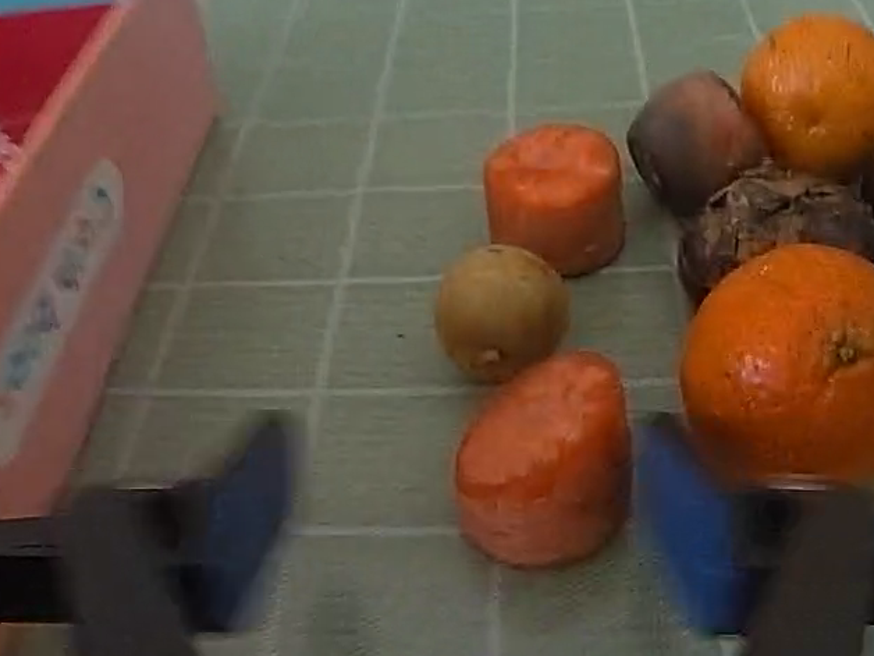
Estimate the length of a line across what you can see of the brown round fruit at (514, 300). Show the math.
Real span: about 2.5 cm
Edges: (441, 343), (557, 275)
Span in pixels = sqrt((557 - 441)^2 + (343 - 275)^2) = 134 px
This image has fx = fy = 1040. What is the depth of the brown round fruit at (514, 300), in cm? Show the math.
Depth = focal length * real span / span in pixels = 1040 * 2.5 / 134 = 19.4 cm
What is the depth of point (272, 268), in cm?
24.1
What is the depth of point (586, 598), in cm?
16.3
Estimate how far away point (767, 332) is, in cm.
15.9
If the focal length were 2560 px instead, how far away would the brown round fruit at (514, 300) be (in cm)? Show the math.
Depth = focal length * real span / span in pixels = 2560 * 2.5 / 134 = 47.8 cm
